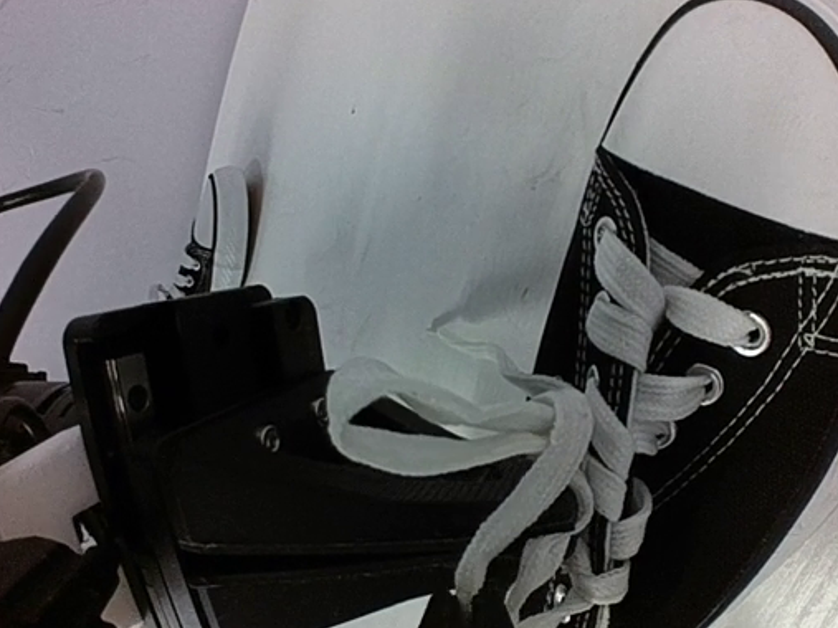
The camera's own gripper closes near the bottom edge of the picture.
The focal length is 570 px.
[request] What's the approach distance from the fingertips to the shoe at (217, 250) (millimetres)? Roughly is fine.
[reply] roughly 322 mm
[request] Does reaching the shoe at (217, 250) mean moving the hand left or right?
[reply] left
